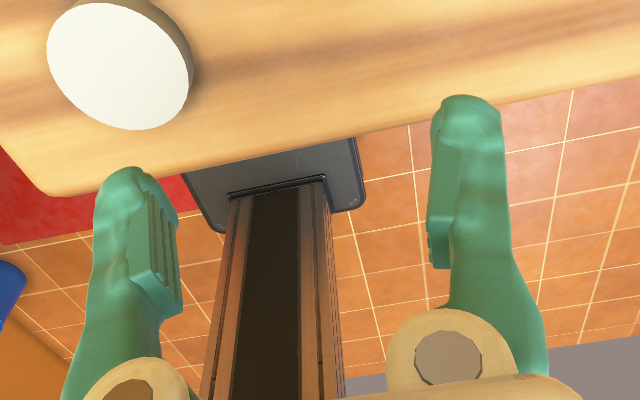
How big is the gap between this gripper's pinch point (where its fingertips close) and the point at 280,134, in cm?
10.6

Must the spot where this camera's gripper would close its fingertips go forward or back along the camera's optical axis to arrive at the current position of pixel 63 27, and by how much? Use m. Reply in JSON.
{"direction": "forward", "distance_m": 0.050}

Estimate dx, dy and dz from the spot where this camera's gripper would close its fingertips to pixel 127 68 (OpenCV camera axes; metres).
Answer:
(-0.073, -0.045, 0.062)

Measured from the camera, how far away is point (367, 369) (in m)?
2.132

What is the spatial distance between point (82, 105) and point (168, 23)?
0.054 m

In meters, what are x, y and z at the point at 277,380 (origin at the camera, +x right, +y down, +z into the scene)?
(-0.065, 0.277, 0.682)

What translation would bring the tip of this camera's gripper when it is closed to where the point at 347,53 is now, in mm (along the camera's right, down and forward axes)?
(19, -55, 76)

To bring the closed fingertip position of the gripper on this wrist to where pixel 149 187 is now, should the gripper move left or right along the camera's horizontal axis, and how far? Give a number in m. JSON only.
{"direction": "left", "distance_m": 0.037}

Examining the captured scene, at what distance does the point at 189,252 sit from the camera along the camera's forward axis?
60.61 inches

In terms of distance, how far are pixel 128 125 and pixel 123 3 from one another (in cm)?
5.4

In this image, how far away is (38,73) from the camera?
19.9cm

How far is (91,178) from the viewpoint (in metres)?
0.239

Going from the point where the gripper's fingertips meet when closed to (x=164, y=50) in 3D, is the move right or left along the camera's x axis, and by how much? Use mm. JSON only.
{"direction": "left", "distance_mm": 56}

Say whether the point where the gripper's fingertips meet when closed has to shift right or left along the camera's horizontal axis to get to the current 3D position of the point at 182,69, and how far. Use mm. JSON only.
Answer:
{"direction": "left", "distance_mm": 51}

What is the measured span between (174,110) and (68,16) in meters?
0.052

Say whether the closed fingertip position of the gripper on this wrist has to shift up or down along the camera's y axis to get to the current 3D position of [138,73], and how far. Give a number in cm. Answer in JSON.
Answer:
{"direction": "up", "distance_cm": 4.3}

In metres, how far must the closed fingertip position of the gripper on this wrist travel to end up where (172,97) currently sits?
0.098

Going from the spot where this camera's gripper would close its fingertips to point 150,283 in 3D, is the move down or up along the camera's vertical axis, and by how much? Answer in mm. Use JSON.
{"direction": "down", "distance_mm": 28}

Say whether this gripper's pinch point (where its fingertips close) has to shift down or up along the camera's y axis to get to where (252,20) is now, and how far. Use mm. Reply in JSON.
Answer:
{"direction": "up", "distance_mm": 66}

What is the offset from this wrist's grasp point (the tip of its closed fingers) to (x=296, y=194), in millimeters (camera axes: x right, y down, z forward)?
(-46, -2, 880)
